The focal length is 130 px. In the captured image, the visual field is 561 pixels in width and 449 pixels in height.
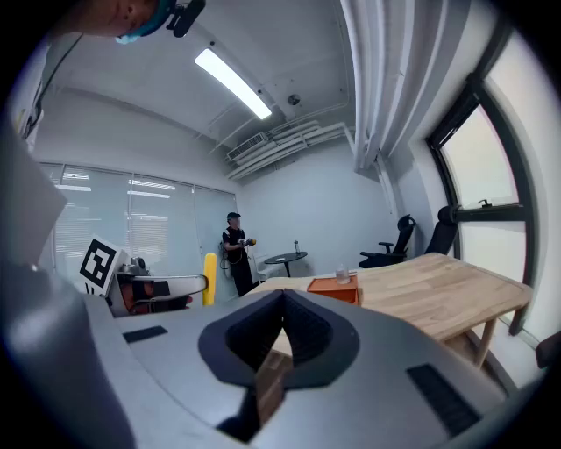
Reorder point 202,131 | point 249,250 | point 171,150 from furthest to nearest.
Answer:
1. point 249,250
2. point 202,131
3. point 171,150

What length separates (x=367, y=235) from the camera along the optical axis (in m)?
2.08

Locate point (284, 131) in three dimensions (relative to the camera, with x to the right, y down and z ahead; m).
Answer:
(0.038, -1.818, 2.281)

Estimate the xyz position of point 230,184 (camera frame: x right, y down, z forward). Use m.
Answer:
(-1.234, -0.943, 2.983)

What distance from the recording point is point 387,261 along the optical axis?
4.395 ft

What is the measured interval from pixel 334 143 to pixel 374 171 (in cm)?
95.5

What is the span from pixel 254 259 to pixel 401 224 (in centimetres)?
269.8

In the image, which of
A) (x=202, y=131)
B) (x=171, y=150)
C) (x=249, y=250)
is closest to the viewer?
(x=171, y=150)

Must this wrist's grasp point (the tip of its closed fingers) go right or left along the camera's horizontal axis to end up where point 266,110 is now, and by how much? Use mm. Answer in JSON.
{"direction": "left", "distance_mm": 220}

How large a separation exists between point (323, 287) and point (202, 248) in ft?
7.27

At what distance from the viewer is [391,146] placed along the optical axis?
138.5 centimetres

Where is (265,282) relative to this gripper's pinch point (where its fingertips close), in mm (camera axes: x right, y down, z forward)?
(-140, 448, 958)

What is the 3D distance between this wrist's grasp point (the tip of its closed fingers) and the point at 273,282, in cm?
101.9

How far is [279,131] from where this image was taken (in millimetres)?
2306

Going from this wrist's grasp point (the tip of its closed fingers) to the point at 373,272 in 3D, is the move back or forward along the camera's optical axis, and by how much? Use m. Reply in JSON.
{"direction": "forward", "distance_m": 0.631}

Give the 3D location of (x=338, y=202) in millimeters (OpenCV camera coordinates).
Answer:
(1030, -400, 2299)

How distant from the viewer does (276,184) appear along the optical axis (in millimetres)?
2855

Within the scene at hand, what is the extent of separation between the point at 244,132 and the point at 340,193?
2.35 meters

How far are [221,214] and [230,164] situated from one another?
1.36 metres

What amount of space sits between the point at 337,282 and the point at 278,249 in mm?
2286

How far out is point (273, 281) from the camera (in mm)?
1058

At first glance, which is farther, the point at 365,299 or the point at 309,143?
the point at 309,143

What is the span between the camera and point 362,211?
6.947 feet

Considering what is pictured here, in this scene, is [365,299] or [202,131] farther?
[202,131]

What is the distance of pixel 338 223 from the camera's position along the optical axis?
7.560 feet

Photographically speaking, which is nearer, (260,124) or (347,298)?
(347,298)

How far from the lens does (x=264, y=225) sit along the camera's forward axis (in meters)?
2.98
